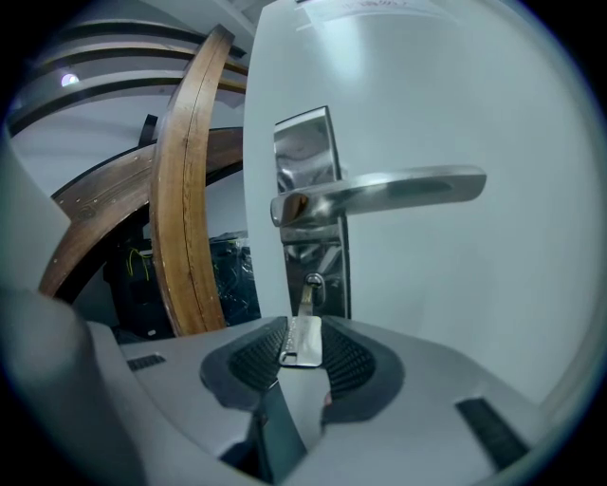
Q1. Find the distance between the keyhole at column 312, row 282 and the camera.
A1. 14.2 cm

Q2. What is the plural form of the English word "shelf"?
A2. Shelves

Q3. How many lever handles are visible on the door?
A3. One handle

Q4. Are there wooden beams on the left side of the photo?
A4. Yes, there are.

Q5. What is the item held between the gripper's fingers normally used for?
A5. It is normally used to lock and unlock a door.

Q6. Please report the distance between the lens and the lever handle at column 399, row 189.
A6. 5.8 cm

